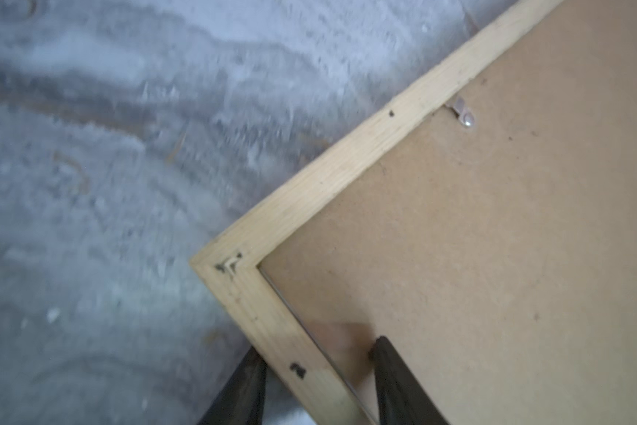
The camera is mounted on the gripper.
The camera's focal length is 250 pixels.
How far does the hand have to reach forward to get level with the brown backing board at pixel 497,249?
34 millimeters or so.
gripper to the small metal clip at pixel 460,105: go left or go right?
Should be right.
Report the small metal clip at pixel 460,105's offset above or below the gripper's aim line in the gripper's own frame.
The small metal clip at pixel 460,105 is 77 millimeters up.
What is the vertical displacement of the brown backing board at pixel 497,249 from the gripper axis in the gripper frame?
The brown backing board at pixel 497,249 is 21 millimeters up.
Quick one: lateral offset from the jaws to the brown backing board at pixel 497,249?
Maybe 84 millimeters to the right.
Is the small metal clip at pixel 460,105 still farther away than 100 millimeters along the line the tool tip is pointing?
no
